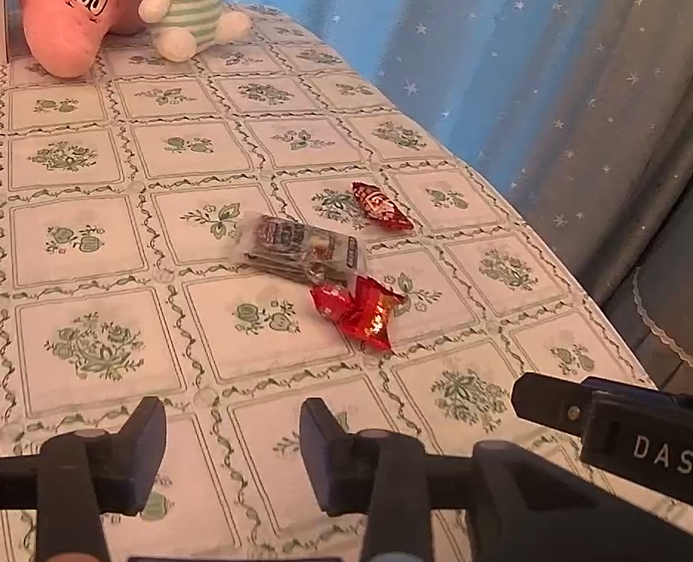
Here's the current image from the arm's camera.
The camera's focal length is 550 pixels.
depth reading for the red candy pack @ (357, 307): 332 millimeters.
depth reading for the grey-green packet @ (298, 245): 343 millimeters.
depth reading for pixel (155, 197): 367 millimeters.
depth reading for pixel (260, 428): 270 millimeters.
depth reading for the small red candy @ (382, 206): 407 millimeters.
